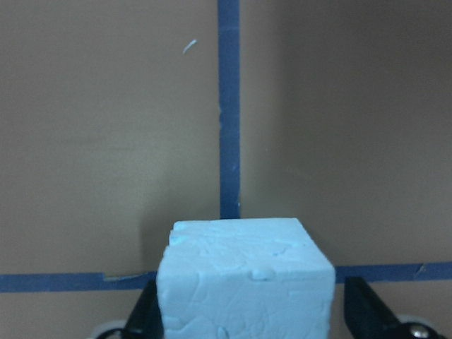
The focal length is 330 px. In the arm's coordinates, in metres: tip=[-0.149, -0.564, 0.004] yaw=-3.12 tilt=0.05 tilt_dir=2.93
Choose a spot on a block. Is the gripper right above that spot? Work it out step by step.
Block: pixel (244, 279)
Where the gripper would land: (250, 278)
Gap right in the image ≈ -0.008 m
Gap up in the image ≈ 0.028 m
Image right, in the arm's axes = (cos(yaw), sin(yaw)) = (cos(-3.12), sin(-3.12)) = (-1.000, -0.022)
Image up, in the arm's axes = (-sin(yaw), cos(yaw)) = (0.022, -1.000)
Move = gap right × image right + gap up × image up = -0.008 × (-1.000, -0.022) + 0.028 × (0.022, -1.000) = (0.009, -0.028) m
Goal = tip + move = (-0.149, -0.564) + (0.009, -0.028) = (-0.140, -0.592) m
Length of the move = √(0.009² + (-0.028)²) = 0.029 m
Lined up (within 0.02 m)? 0.029 ≥ 0.02, so no
